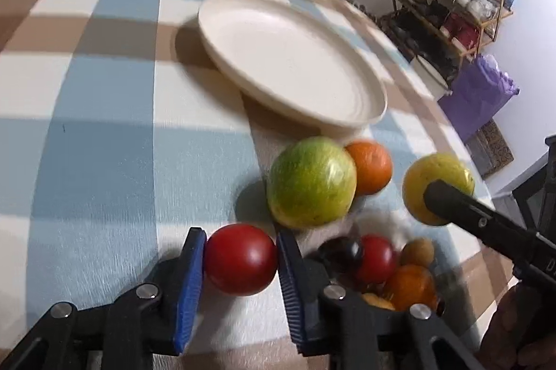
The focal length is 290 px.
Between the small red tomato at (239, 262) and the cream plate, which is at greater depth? The cream plate
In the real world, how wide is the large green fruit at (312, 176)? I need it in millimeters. About 46 mm
